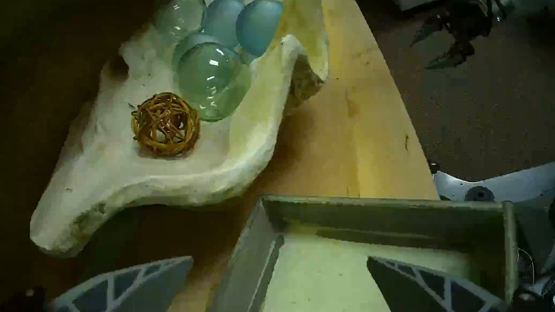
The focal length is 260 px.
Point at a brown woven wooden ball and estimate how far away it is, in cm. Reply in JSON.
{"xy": [165, 123], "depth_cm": 28.9}
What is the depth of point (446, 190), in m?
0.903
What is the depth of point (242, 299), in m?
0.234
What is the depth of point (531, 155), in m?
0.889
